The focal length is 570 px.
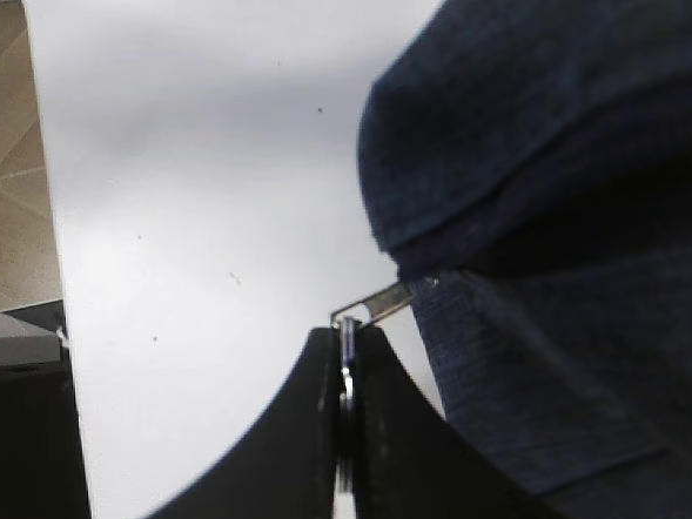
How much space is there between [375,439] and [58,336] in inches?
35.51

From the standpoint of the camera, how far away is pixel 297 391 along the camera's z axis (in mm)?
90

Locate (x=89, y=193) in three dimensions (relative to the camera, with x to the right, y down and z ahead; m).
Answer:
(-0.097, -0.025, 0.219)

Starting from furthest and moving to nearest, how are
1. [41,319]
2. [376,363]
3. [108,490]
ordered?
[41,319] > [108,490] > [376,363]

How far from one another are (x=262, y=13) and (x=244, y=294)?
123 mm

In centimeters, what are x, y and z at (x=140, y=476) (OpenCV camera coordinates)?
(-6.7, 7.1, 19.3)

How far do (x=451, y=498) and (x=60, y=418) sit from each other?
0.80 meters

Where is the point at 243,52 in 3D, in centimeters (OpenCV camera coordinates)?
(-4.3, -8.6, 23.9)

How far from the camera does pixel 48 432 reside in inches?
28.39

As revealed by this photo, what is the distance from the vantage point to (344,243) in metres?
0.22

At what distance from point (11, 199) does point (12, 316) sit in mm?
308

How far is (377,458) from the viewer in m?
0.07

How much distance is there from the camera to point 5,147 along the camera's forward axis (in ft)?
3.64

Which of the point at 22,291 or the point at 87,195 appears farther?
the point at 22,291

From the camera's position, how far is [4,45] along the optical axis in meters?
1.16

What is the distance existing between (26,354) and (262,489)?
2.784 ft

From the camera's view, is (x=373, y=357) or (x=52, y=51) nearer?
(x=373, y=357)

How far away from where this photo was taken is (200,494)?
2.57 inches

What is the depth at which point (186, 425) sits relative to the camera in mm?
198

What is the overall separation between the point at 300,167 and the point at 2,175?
42.67 inches

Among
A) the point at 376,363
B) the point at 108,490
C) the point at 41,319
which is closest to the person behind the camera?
the point at 376,363

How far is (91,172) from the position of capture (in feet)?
0.73

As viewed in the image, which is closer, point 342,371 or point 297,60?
point 342,371
